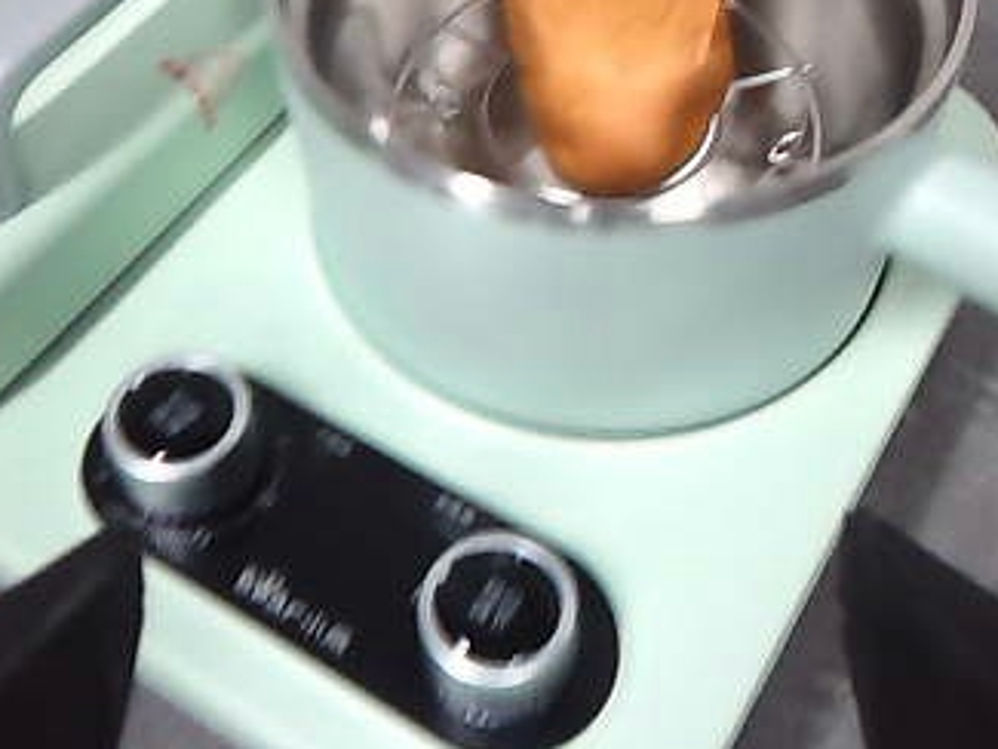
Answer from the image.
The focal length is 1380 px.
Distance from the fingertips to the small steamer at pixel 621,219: 147 mm.
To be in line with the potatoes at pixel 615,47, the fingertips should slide 27 mm to the right.
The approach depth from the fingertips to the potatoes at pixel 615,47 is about 193 mm.
